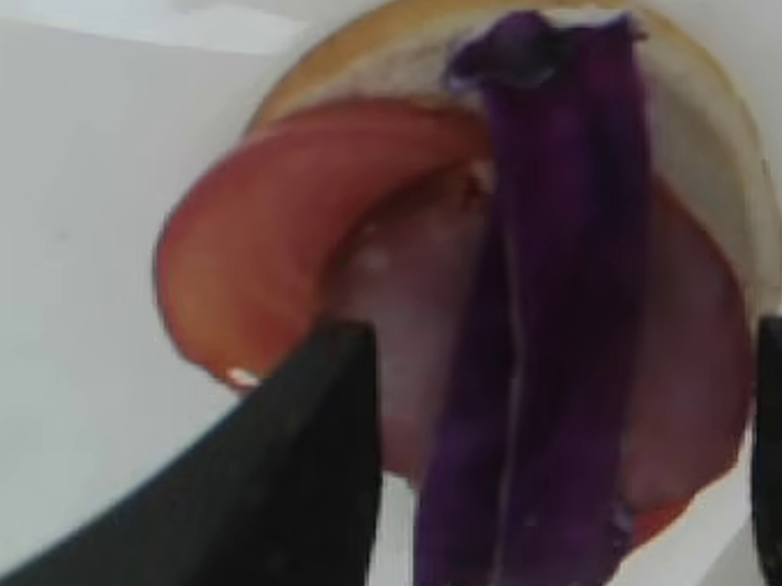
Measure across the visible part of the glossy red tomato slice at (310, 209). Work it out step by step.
Real size: about 5.3 cm
Opposite edges: (167, 332), (431, 107)
Apparent size = sqrt((431 - 167)^2 + (332 - 107)^2) = 347 px
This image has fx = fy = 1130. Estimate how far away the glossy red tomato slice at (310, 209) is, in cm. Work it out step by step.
Depth = focal length * real size / apparent size = 1130 * 5.3 / 347 = 17.3 cm
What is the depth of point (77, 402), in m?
0.195
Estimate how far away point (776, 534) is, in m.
0.111
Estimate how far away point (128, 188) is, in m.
0.180
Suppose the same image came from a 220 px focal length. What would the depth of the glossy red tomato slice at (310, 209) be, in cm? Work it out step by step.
Depth = focal length * real size / apparent size = 220 * 5.3 / 347 = 3.4 cm
